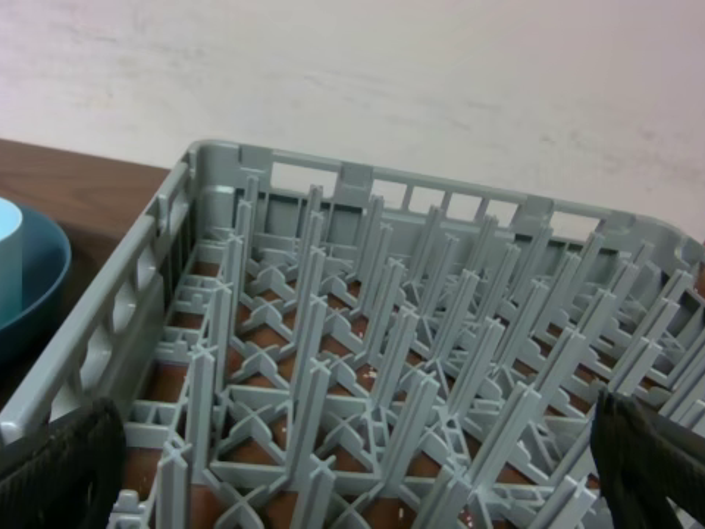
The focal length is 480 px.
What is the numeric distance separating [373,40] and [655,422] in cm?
53.2

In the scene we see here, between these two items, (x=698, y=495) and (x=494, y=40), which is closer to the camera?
(x=698, y=495)

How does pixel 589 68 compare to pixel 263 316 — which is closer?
pixel 263 316

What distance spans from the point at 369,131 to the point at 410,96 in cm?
6.3

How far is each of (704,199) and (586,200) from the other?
16.1cm

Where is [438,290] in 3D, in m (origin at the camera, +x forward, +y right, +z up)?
(0.412, 0.074, -0.022)

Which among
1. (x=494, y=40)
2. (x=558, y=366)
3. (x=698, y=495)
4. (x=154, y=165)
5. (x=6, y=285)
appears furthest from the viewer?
(x=154, y=165)

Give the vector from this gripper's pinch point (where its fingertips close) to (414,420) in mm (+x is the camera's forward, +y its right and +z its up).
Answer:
(148, 33, -45)

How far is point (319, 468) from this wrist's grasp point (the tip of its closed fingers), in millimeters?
89

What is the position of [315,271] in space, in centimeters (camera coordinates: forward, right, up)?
(31.6, -2.5, -0.4)

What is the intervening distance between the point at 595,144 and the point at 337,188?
358mm

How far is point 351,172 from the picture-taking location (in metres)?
0.447

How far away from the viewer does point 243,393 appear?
0.968 ft

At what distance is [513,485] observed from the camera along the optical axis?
0.278 m

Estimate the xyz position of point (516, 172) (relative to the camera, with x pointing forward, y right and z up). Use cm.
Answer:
(61.2, 21.0, 11.8)

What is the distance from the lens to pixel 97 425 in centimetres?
8.8

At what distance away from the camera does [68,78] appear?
0.540 m

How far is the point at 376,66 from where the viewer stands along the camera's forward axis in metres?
0.545

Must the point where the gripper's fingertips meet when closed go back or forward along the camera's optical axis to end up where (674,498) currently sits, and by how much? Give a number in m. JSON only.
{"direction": "back", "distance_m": 0.028}

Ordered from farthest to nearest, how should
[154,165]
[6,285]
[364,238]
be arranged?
1. [154,165]
2. [364,238]
3. [6,285]

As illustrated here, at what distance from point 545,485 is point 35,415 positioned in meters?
0.269

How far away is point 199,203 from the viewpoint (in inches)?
16.70

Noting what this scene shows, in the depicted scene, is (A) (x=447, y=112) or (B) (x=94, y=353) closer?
(B) (x=94, y=353)

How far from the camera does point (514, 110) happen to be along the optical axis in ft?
1.881

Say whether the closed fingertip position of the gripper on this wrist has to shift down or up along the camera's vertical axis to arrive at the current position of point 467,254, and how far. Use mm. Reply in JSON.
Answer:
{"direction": "up", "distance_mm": 44}

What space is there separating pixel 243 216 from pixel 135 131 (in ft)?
1.025

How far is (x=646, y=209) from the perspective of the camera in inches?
25.29
